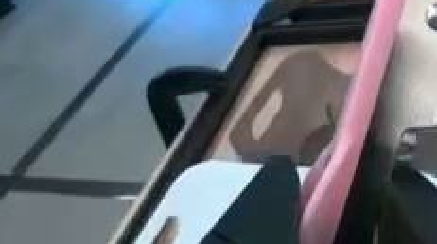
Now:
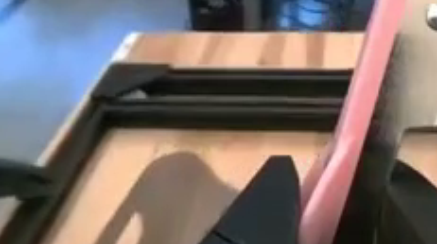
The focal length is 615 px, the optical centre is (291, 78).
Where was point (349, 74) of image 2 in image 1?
out of view
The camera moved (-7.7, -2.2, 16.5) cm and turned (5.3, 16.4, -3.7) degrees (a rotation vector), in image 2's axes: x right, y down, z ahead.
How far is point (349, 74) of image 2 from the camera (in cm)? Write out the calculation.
Match in image 1: out of view, so can't triangulate
Depth ~ 56.6 cm
